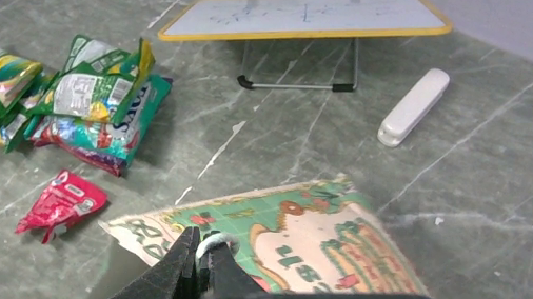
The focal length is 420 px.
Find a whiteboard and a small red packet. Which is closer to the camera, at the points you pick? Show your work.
Whiteboard: pixel (374, 12), depth ≈ 46.6 cm
Small red packet: pixel (70, 198), depth ≈ 52.8 cm
Compare the depths: 46.6 < 52.8
Closer: whiteboard
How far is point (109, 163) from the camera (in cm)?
52.4
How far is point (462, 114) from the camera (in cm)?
50.5
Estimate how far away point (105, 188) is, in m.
0.535
